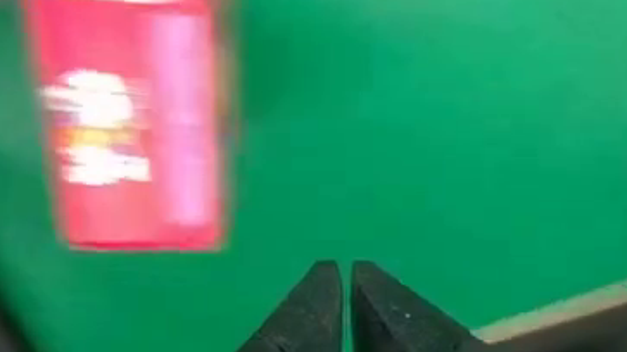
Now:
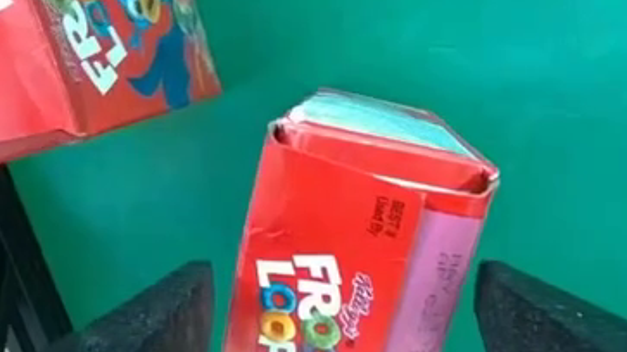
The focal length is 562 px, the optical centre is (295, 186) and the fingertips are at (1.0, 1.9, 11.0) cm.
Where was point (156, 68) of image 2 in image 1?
out of view
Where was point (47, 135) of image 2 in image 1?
out of view
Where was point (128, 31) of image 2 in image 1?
out of view
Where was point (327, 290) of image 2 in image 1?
[118, 101]
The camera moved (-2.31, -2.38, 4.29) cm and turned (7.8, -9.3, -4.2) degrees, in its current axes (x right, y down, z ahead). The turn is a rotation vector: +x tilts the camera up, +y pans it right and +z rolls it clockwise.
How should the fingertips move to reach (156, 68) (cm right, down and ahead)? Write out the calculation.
Match in image 1: out of view, so can't triangulate
Estimated depth ≈ 15.4 cm
Right of the camera = (x − centre x) × depth ÷ focal length = (156 − 295) × 15.4 ÷ 562 = -3.8 cm
Down from the camera = (y − centre y) × depth ÷ focal length = (68 − 186) × 15.4 ÷ 562 = -3.2 cm
From the fingertips = (right, down, depth) − fingertips = (-3.8, -3.2, 15.4) − (1.0, 1.9, 11.0) = (-4.8, -5.1, 4.4) cm
Between the fingers? no
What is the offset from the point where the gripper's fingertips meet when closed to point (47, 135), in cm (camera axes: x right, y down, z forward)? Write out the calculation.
Match in image 1: out of view, so can't triangulate
Estimated depth ≈ 10.7 cm
Right of the camera = (x − centre x) × depth ÷ focal length = (47 − 295) × 10.7 ÷ 562 = -4.7 cm
Down from the camera = (y − centre y) × depth ÷ focal length = (135 − 186) × 10.7 ÷ 562 = -1.0 cm
From the fingertips = (right, down, depth) − fingertips = (-4.7, -1.0, 10.7) − (1.0, 1.9, 11.0) = (-5.7, -2.9, -0.3) cm
Between the fingers? no
